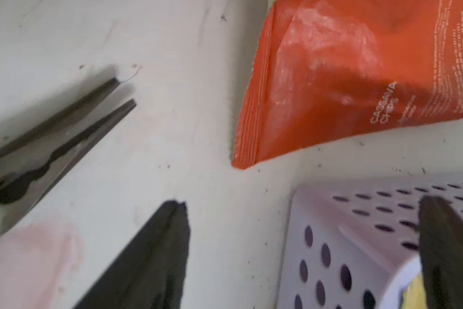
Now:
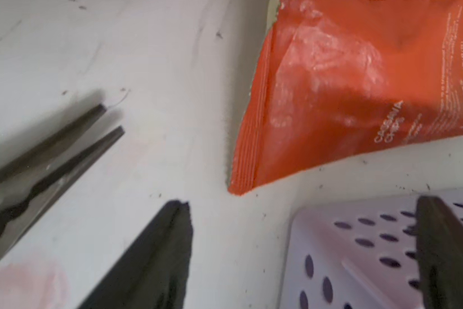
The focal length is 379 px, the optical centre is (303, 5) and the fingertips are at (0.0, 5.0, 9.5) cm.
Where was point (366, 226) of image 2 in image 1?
[362, 200]
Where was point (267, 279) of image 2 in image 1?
[269, 252]
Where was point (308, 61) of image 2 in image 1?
[307, 41]
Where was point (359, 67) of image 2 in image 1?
[354, 48]
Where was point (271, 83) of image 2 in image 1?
[272, 62]
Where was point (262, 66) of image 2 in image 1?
[263, 44]
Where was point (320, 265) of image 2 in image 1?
[319, 234]
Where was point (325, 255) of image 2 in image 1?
[324, 223]
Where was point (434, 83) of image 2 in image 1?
[427, 67]
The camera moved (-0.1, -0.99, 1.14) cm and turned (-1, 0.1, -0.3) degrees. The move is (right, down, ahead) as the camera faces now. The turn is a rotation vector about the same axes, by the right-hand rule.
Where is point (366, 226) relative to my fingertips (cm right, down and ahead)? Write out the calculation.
Same point in image 1: (362, 200)
Lens distortion: small
Without the rotation = (362, 200) rotated by (1, -0.1, 0.3) degrees = (360, 192)
Parallax in y = 192 - 226 = -34 px
Pixels from centre = 192 - 5 = 187 px
Depth = (focal length × move down - pixels from centre × move ahead) / parallax = (379 × (-0.99) - 187 × 1.14) / (-34) = (-375.21 - 213.18) / (-34) = -588.39 / (-34) = 17.3 cm
Right of the camera ≈ 2.9 cm
Down from the camera ≈ 9.5 cm
Offset = (right, down, depth) - fingertips = (2.9, 9.5, 17.3) - (0.0, 5.0, 9.5) = (2.9, 4.5, 7.8) cm
If I closed now, would that point be between the fingertips? no
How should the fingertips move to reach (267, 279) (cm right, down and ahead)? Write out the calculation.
Same point in image 1: (269, 252)
Lens distortion: small
Without the rotation = (269, 252) rotated by (1, -0.1, 0.3) degrees = (267, 243)
Parallax in y = 243 - 279 = -36 px
Pixels from centre = 243 - 5 = 238 px
Depth = (focal length × move down - pixels from centre × move ahead) / parallax = (379 × (-0.99) - 238 × 1.14) / (-36) = (-375.21 - 271.32) / (-36) = -646.53 / (-36) = 18.0 cm
Right of the camera ≈ -1.7 cm
Down from the camera ≈ 12.2 cm
Offset = (right, down, depth) - fingertips = (-1.7, 12.2, 18.0) - (0.0, 5.0, 9.5) = (-1.7, 7.2, 8.5) cm
If I closed now, would that point be between the fingertips? no
